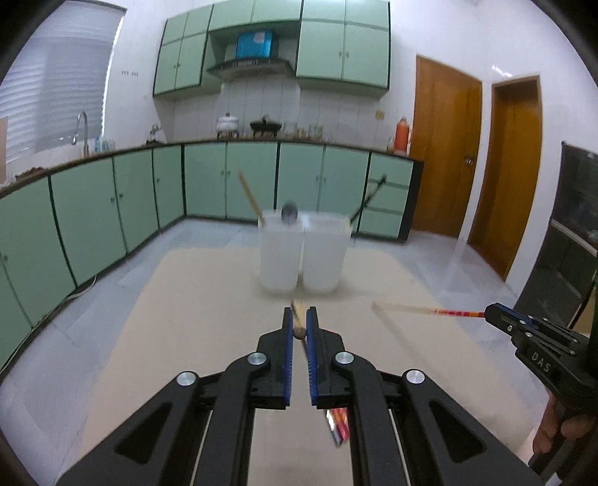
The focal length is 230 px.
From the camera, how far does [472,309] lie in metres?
1.158

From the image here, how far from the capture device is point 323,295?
0.404 metres

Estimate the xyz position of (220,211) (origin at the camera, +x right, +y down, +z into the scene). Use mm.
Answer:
(-745, -402, 2053)

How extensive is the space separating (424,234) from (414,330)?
235.5cm

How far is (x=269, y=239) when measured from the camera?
1.159ft

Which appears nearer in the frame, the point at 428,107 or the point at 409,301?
the point at 409,301

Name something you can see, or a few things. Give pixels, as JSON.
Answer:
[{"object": "dark-handled utensil", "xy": [368, 198]}, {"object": "wooden stick", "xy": [249, 198]}, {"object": "plain wooden chopstick", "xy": [298, 312]}]

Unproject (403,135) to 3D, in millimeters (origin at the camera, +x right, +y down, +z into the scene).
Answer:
(913, -1040, 1663)

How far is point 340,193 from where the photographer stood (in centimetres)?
182.2

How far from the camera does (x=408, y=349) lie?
0.967ft

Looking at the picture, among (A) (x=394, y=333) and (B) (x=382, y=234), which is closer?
(A) (x=394, y=333)

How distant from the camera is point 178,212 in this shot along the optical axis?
6.486 feet

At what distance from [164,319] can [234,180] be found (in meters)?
1.796

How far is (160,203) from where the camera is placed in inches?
65.29

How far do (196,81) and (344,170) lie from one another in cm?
167.7

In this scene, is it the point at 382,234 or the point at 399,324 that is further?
the point at 382,234

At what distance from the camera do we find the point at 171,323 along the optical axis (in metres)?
0.302

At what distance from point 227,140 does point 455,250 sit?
8.120 feet
